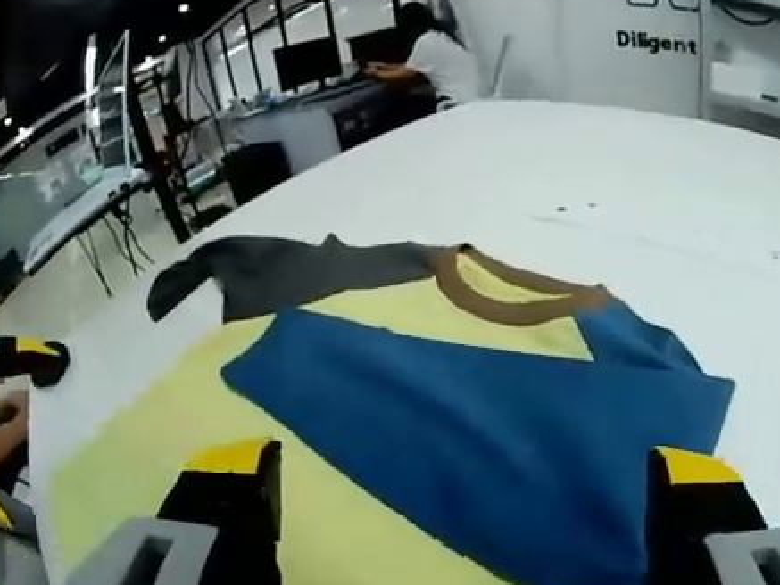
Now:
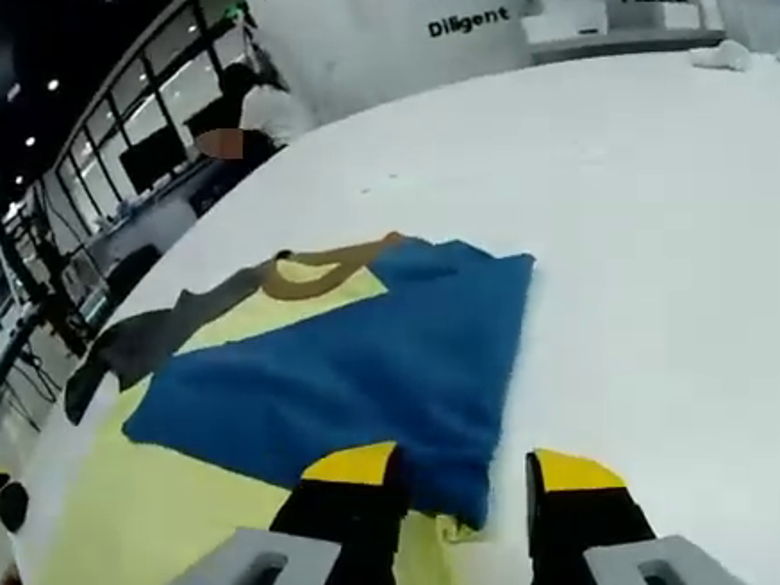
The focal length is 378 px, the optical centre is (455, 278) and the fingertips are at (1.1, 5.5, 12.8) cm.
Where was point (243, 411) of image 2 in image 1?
[399, 432]
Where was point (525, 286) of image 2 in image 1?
[725, 418]
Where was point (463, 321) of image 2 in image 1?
[667, 435]
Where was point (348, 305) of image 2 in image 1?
[545, 357]
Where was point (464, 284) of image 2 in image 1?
[673, 390]
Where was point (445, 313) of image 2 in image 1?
[652, 417]
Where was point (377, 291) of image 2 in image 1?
[581, 355]
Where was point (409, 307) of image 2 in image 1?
[614, 392]
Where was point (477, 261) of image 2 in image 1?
[687, 366]
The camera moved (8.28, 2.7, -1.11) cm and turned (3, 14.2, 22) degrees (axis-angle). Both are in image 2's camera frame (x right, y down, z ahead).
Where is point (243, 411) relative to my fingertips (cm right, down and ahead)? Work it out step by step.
In image 1: (399, 432)
Lens distortion: too large to triangulate
Depth by eye ≈ 18.3 cm
Right of the camera ≈ -12.2 cm
Down from the camera ≈ 7.6 cm
From the fingertips = (right, down, depth) − fingertips = (-12.2, 7.6, 18.3) − (1.1, 5.5, 12.8) = (-13.3, 2.1, 5.5) cm
Between the fingers? no
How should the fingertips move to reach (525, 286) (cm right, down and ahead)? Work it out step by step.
In image 1: (725, 418)
Lens distortion: too large to triangulate
Depth by eye ≈ 19.6 cm
Right of the camera = (x − centre x) × depth / focal length = (525 − 455) × 19.6 / 378 = 3.6 cm
Down from the camera = (y − centre y) × depth / focal length = (286 − 278) × 19.6 / 378 = 0.4 cm
From the fingertips = (right, down, depth) − fingertips = (3.6, 0.4, 19.6) − (1.1, 5.5, 12.8) = (2.5, -5.1, 6.8) cm
Between the fingers? no
